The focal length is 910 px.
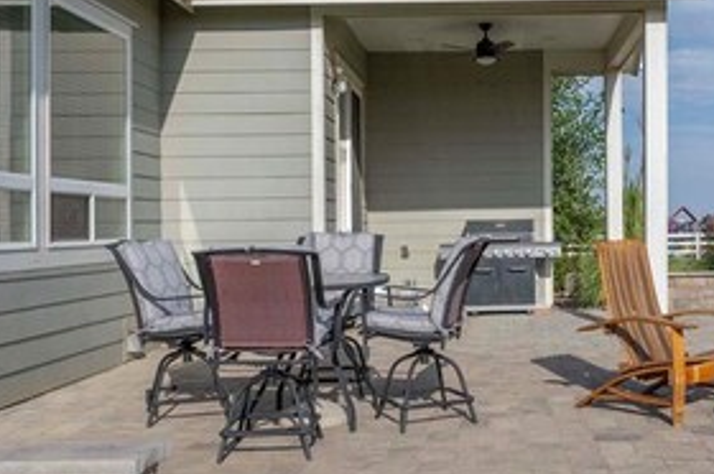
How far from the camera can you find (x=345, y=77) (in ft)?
29.5

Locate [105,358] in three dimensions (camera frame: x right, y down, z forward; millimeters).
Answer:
(-1701, 835, 6749)

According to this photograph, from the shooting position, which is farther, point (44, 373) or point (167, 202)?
point (167, 202)

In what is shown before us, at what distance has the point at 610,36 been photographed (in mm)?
9521

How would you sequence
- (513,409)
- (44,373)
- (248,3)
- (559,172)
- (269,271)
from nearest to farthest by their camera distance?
(269,271)
(513,409)
(44,373)
(248,3)
(559,172)

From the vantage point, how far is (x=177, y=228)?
7824mm

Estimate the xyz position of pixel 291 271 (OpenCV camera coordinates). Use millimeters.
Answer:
(-272, 150, 4156)

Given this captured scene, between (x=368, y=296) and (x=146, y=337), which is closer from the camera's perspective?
(x=146, y=337)

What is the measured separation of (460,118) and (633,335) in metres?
5.99

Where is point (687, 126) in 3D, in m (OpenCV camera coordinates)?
(5.89, -1.99, 15.61)

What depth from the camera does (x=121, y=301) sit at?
22.9ft

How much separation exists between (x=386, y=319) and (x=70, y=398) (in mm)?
2059

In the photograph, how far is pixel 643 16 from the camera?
24.8 ft

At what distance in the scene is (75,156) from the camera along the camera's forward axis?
6.37m

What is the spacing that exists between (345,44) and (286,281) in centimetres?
533

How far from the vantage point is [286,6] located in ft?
25.0

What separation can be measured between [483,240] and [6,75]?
2848 millimetres

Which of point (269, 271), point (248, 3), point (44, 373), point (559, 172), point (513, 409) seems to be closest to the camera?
point (269, 271)

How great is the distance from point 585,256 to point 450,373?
491 centimetres

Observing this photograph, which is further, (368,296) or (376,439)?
(368,296)

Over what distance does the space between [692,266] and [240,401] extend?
9581 mm

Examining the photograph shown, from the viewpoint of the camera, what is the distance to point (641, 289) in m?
4.66

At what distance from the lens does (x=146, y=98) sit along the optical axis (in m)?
7.49
